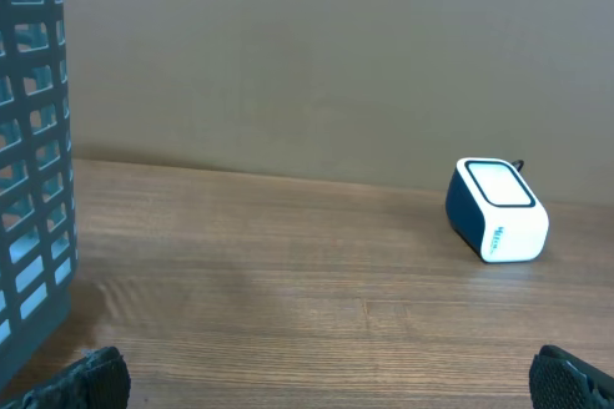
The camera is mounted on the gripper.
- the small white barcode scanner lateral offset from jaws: right 18.6 centimetres
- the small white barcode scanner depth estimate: 45.8 centimetres
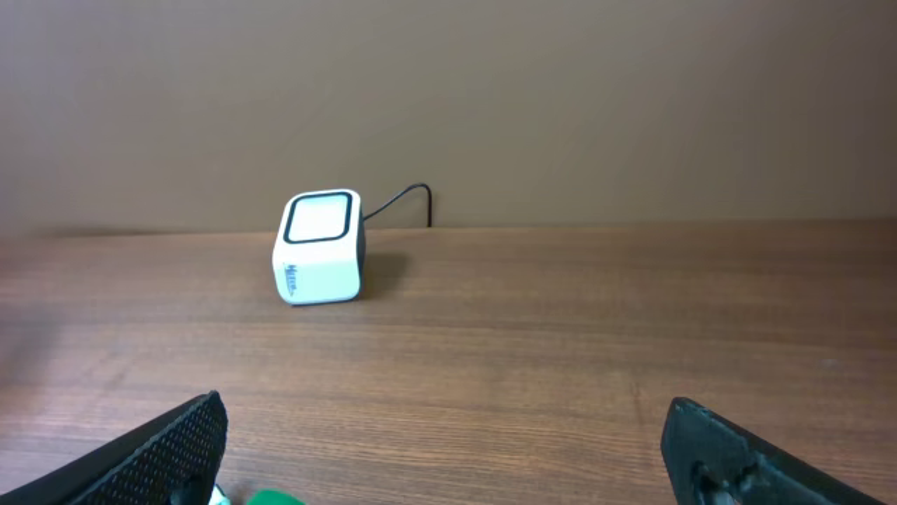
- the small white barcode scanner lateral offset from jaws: left 13.3 centimetres
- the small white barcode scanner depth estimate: 47.2 centimetres
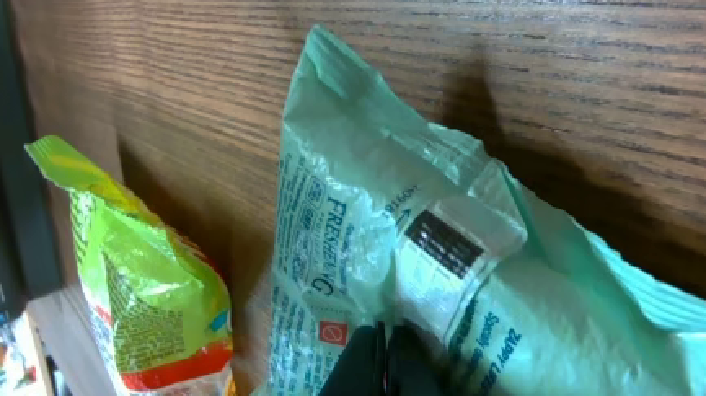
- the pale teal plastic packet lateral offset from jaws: right 2.5 centimetres
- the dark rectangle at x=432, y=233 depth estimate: 7.5 centimetres
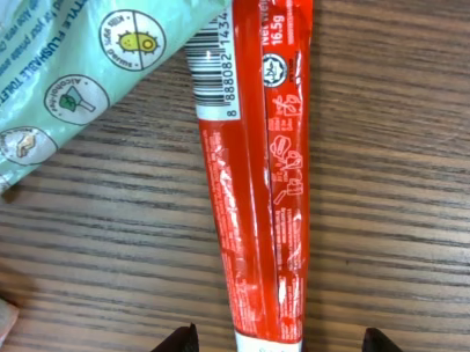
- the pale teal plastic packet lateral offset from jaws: left 4.0 centimetres
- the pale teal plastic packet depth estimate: 7.3 centimetres
